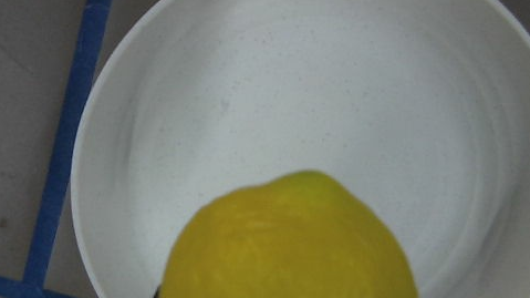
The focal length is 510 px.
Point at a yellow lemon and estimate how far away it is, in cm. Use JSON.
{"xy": [289, 289], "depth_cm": 12.2}
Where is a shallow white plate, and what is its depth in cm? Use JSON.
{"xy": [349, 59], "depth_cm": 21.4}
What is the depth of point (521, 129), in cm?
21.1
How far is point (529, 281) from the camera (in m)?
0.216
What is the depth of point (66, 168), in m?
0.226
